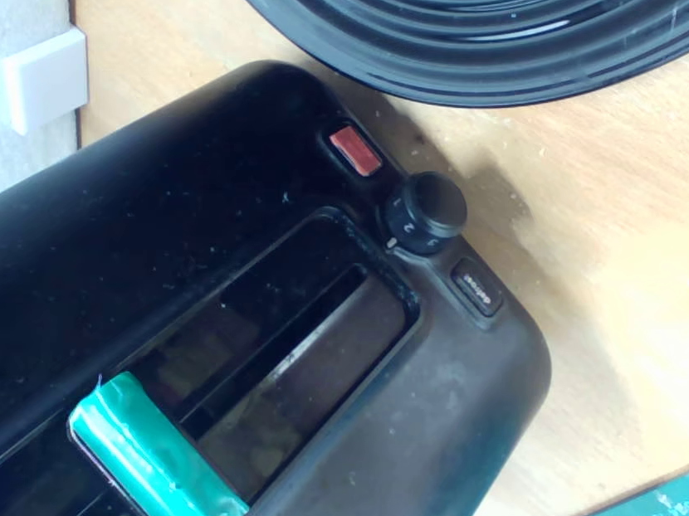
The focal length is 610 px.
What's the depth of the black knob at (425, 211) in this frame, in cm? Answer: 26.7 centimeters
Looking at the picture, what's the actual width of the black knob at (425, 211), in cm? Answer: 3.8 centimeters
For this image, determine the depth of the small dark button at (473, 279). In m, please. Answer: 0.288 meters
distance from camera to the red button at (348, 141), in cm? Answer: 28.6 centimeters
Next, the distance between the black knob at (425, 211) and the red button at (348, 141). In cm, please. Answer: 5.2 centimeters
